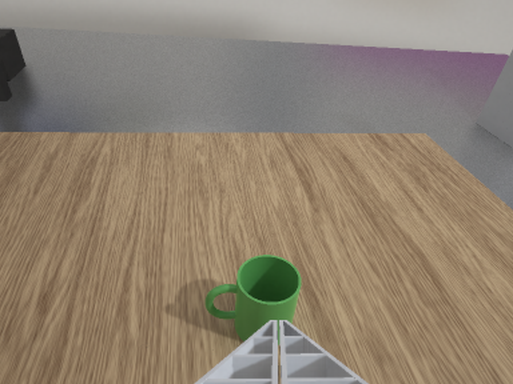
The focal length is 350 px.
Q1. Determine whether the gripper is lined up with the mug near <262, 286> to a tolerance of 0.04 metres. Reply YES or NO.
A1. NO

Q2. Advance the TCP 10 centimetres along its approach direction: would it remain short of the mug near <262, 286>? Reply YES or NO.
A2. YES

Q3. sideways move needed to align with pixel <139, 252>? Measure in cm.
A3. 20.9 centimetres left

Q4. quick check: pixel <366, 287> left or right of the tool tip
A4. right

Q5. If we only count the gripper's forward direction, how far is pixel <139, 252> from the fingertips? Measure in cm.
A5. around 37.0 centimetres

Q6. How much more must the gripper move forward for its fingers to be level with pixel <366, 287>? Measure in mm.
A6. around 366 millimetres

